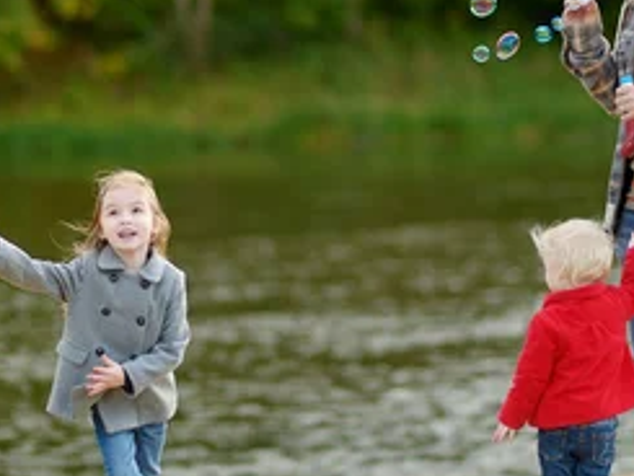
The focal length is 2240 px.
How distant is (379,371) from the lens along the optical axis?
15.0 meters

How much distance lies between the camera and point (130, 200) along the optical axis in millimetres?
6916

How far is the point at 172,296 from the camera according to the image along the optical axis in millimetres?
7026

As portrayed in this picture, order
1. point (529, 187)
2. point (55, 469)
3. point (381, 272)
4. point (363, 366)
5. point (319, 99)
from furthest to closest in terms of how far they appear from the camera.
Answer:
point (319, 99)
point (529, 187)
point (381, 272)
point (363, 366)
point (55, 469)

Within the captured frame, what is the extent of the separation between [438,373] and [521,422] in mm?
8176

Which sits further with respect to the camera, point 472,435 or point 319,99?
point 319,99

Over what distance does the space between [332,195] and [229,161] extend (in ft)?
15.0

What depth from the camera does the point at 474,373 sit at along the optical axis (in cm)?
1465

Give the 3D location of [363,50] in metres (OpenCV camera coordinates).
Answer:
(0.76, -3.04, 36.24)

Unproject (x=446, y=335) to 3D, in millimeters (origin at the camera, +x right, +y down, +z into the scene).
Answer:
(940, 705, 16295)

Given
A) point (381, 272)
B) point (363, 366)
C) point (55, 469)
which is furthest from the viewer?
point (381, 272)

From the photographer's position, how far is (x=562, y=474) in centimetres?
676

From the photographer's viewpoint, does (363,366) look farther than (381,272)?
No

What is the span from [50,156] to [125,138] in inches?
55.9

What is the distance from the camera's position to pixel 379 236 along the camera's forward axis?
71.3 ft

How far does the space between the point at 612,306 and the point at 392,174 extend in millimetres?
21410

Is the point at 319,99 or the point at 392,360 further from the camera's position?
the point at 319,99

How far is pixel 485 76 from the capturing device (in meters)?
34.8

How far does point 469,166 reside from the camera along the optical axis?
2887 centimetres

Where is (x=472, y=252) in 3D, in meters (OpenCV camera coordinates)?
(1.42, 0.13, 20.52)

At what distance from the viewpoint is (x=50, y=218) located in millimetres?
22449

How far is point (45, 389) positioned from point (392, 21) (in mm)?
23408

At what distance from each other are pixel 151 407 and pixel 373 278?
40.3 ft
